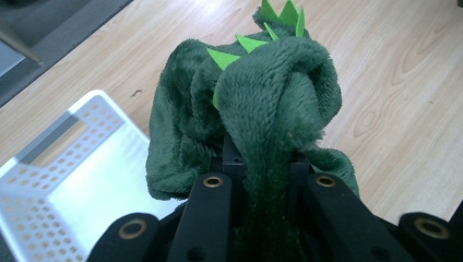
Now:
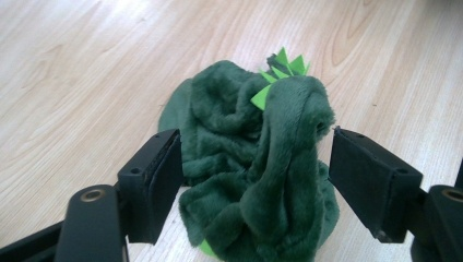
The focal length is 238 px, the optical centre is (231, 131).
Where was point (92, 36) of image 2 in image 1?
[232, 30]
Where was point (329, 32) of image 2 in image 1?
[403, 48]
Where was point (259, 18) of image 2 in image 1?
[351, 32]
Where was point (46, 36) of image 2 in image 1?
[202, 27]
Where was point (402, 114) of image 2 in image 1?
[452, 111]
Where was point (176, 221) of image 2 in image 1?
hidden
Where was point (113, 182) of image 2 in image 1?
hidden
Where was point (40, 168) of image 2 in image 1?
hidden
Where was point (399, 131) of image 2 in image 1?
[447, 122]
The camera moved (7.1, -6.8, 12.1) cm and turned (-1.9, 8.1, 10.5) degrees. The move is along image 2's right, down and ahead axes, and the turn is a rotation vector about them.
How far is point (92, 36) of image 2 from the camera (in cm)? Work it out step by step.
Same point in image 1: (232, 30)
Lens distortion: small
Corrected for the turn = (232, 30) rotated by (1.9, -8.1, -10.5) degrees = (178, 24)
Shift in x = 178 − 92 = 86 px
Pixels from centre = 178 − 231 = -53 px
Depth = (focal length × move right − pixels from centre × move ahead) / shift = (238 × 7.1 − (-53) × 12.1) / 86 = (1689.8 − (-641.3)) / 86 = 2331.1 / 86 = 27.1 cm
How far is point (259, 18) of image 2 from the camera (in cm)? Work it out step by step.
Same point in image 1: (351, 32)
Lens distortion: small
Corrected for the turn = (351, 32) rotated by (1.9, -8.1, -10.5) degrees = (294, 12)
Shift in x = 294 − 259 = 35 px
Pixels from centre = 294 − 231 = 63 px
Depth = (focal length × move right − pixels from centre × move ahead) / shift = (238 × 7.1 − 63 × 12.1) / 35 = (1689.8 − 762.3) / 35 = 927.5 / 35 = 26.5 cm
